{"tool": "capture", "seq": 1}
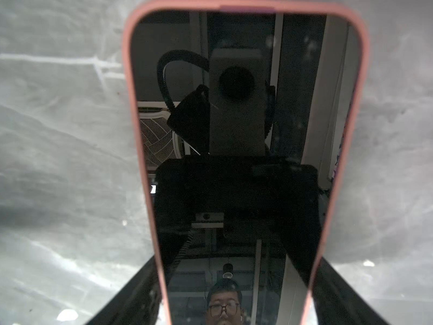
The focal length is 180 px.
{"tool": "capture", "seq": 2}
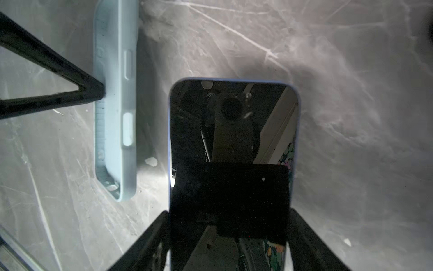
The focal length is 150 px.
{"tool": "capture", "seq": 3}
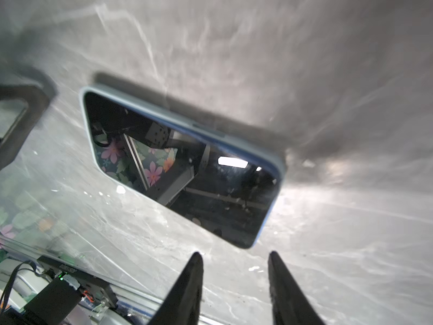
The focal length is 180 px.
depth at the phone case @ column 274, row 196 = 12 centimetres
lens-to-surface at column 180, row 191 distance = 15 centimetres
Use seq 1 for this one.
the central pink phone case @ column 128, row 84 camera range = 7 centimetres
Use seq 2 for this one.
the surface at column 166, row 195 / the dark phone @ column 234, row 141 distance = 10 centimetres
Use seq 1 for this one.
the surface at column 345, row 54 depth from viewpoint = 6 centimetres
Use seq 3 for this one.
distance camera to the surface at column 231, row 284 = 19 centimetres
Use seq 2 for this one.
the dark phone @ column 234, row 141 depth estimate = 9 centimetres
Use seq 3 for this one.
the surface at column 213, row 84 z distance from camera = 10 centimetres
